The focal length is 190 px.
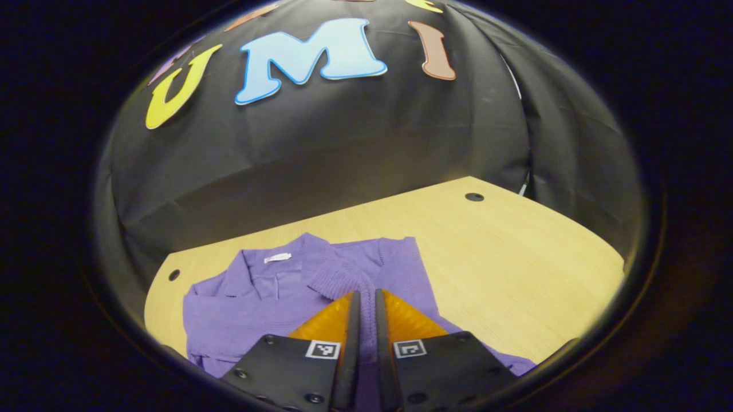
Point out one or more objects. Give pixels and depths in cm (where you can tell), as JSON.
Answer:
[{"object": "wooden table", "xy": [515, 257], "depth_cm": 23.1}, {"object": "ribbed sleeve cuff", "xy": [338, 280]}, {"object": "purple collared garment", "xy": [246, 303], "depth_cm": 22.6}]

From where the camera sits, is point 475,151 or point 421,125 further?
point 475,151

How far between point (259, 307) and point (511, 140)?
3.287 ft

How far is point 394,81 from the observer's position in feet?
1.248

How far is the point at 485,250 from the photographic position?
26.8 cm

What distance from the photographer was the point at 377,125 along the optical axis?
0.433 meters

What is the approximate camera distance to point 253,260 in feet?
1.089

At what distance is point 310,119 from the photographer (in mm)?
367

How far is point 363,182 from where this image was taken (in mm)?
499

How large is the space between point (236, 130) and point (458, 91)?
27.11 inches

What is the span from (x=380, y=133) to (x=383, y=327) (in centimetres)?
47.6

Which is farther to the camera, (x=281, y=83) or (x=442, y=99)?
(x=442, y=99)

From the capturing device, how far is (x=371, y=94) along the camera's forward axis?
0.384m

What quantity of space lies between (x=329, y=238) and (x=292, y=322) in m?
0.224

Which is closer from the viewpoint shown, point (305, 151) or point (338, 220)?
point (305, 151)

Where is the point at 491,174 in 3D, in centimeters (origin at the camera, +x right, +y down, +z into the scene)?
(51.5, -16.7, 61.7)

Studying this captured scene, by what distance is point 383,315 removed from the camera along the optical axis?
97 mm

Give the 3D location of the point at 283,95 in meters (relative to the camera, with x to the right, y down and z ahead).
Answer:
(-0.193, -0.300, 0.314)
